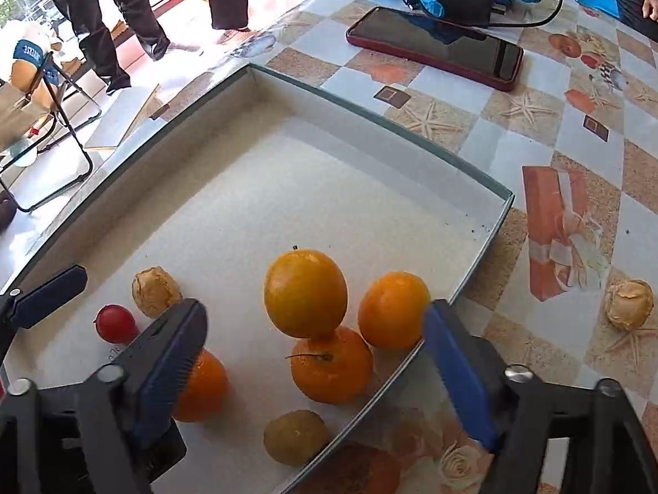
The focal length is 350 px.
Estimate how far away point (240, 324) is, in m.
0.17
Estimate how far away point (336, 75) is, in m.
0.28
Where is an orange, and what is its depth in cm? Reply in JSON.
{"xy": [306, 292], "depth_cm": 12.2}
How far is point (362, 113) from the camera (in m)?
0.20
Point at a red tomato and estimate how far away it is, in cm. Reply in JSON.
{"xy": [116, 325], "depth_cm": 16.1}
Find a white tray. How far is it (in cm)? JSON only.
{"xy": [269, 166], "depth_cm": 22.8}
